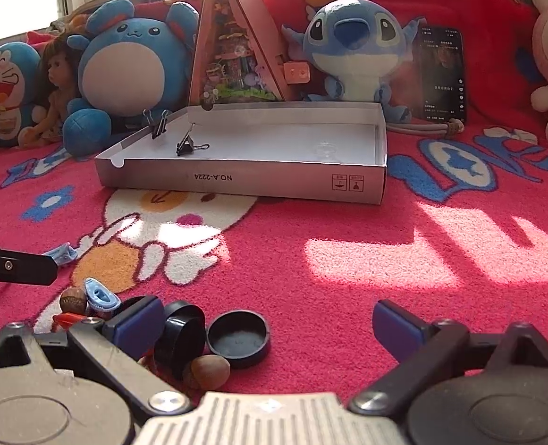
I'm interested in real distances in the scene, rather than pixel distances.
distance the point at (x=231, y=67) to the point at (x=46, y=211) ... 34.2 cm
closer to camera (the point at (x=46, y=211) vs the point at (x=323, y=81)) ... the point at (x=46, y=211)
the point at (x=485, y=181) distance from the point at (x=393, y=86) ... 26.0 cm
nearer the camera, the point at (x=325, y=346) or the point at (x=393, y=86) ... the point at (x=325, y=346)
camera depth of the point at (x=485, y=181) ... 30.3 cm
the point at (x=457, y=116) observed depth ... 47.3 cm
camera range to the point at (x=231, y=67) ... 50.5 cm
